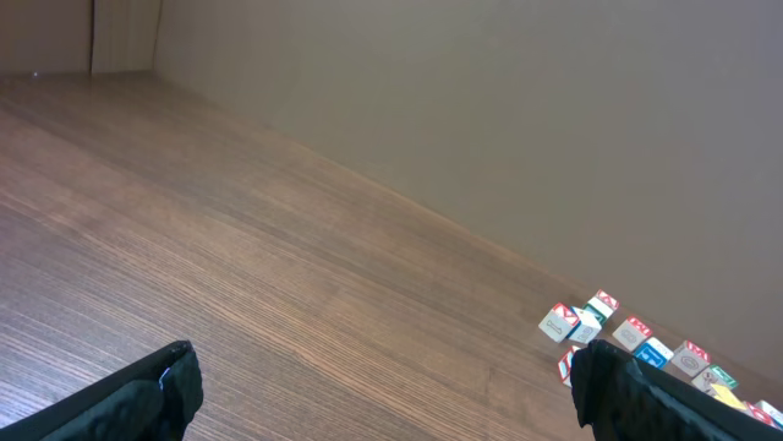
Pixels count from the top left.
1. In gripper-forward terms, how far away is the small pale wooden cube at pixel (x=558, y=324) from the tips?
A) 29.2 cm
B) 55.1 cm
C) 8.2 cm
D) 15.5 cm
A) 29.2 cm
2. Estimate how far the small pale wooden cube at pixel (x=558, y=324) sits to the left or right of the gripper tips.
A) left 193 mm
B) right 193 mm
B) right 193 mm
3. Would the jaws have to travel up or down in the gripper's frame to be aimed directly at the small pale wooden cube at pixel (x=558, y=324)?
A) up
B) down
B) down
